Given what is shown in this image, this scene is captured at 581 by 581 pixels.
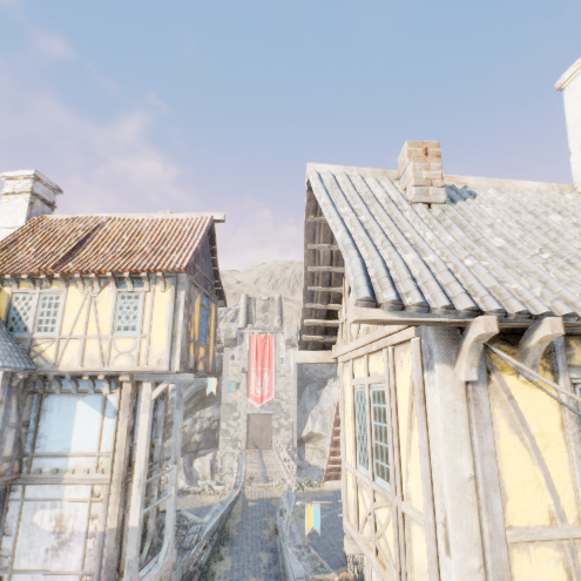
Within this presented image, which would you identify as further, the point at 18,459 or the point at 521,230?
the point at 18,459

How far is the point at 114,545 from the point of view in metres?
10.3

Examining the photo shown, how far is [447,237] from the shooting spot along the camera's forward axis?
15.3 feet

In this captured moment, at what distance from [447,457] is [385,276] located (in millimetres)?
1793

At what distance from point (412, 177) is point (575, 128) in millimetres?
4006

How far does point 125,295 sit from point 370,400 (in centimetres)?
897

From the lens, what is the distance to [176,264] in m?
11.6

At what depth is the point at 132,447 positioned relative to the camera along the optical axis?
12.1 m

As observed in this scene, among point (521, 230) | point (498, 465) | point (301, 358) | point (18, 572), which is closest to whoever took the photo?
point (498, 465)

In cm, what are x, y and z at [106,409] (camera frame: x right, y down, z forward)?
(-552, 358, 1148)

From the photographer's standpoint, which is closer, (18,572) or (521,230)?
(521,230)

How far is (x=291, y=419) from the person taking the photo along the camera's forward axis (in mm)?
44685

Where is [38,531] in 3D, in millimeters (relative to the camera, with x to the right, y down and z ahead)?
(-7054, 6759, 10701)

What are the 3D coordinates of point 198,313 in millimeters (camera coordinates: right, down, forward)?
(-3129, 819, 13095)

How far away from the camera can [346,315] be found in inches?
268

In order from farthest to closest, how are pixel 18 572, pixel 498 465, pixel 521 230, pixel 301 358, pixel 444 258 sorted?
pixel 18 572
pixel 301 358
pixel 521 230
pixel 444 258
pixel 498 465

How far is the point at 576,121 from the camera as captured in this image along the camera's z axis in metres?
6.94

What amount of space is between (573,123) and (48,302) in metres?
14.2

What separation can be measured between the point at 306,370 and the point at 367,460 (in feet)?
146

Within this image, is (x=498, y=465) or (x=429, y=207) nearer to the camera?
(x=498, y=465)

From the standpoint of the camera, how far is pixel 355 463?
611cm

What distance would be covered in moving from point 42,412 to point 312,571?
10.5 m

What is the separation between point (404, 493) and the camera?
4233 millimetres
